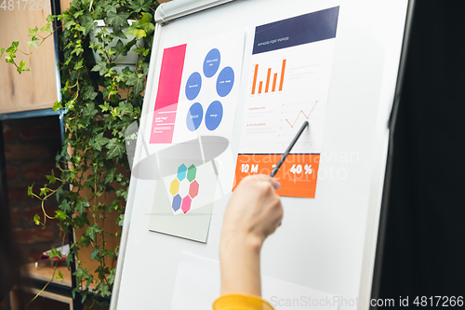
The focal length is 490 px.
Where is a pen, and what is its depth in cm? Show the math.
Location: (289, 149)
Edge pixels: (271, 176), (307, 121)
Size in pixels = sqrt((307 - 271)^2 + (176 - 121)^2) = 66 px
Physical size ≈ 8.4 cm
Depth = focal length * physical size / size in pixels = 490 * 8.4 / 66 = 62.4 cm
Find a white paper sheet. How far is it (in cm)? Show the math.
Location: (208, 288)
Edge pixels: (177, 280), (337, 301)
Size in pixels = sqrt((337 - 177)^2 + (301 - 280)^2) = 161 px
Physical size ≈ 22.3 cm
Depth = focal length * physical size / size in pixels = 490 * 22.3 / 161 = 67.9 cm
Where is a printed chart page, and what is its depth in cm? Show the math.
Location: (192, 131)
Edge pixels: (176, 235), (209, 38)
Size in pixels = sqrt((209 - 176)^2 + (235 - 38)^2) = 200 px
Physical size ≈ 31.4 cm
Depth = focal length * physical size / size in pixels = 490 * 31.4 / 200 = 76.9 cm
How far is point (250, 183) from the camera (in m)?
0.565
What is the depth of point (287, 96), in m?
0.659
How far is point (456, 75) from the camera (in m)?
0.595
